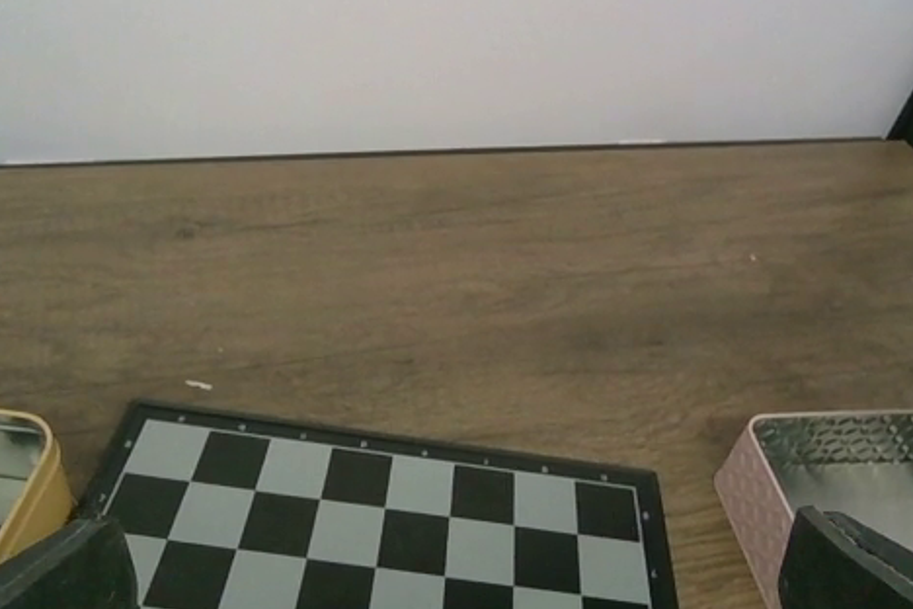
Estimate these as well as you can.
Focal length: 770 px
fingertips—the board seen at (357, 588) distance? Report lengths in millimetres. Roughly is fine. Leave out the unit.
264
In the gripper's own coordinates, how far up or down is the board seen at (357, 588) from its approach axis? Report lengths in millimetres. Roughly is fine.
191 down
